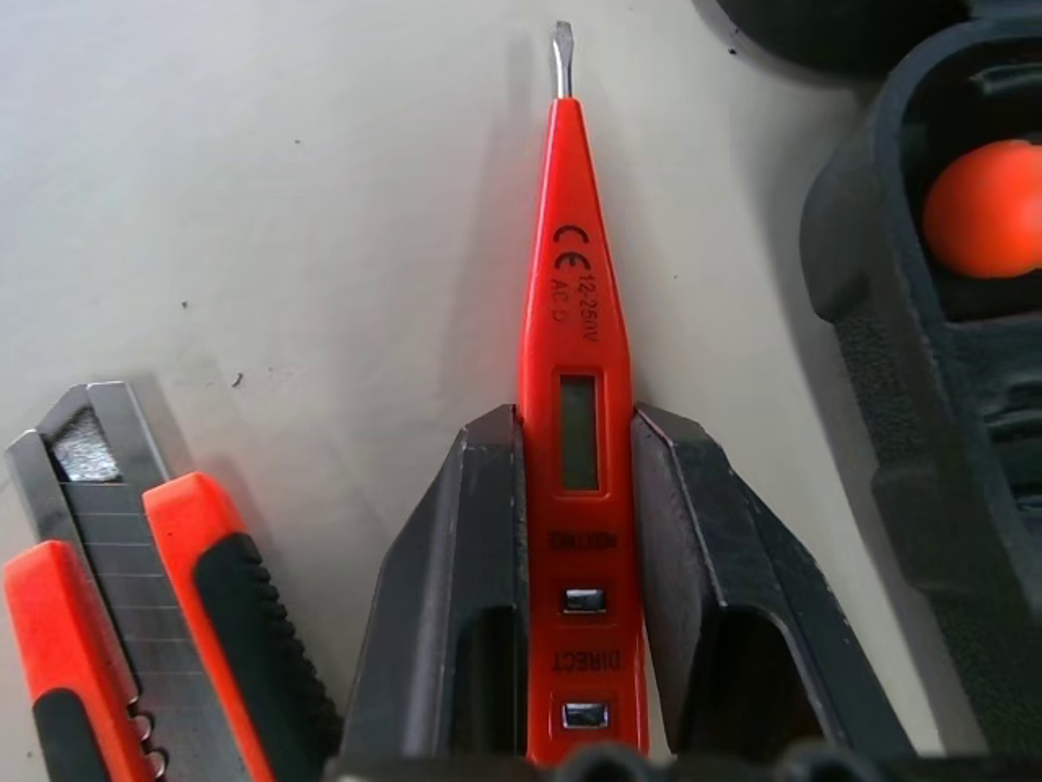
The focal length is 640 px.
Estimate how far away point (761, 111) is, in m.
0.112
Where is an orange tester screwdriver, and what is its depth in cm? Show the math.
Location: (575, 325)
Edge pixels: (518, 393), (630, 390)
Size in the image = sqrt((630 - 518)^2 + (393 - 390)^2) = 112 px
True size: about 1.6 cm
Depth = focal length * true size / size in the image = 640 * 1.6 / 112 = 9.1 cm
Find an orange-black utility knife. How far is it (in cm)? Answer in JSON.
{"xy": [147, 637], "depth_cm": 8.5}
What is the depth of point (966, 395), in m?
0.082
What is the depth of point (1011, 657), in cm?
8.4
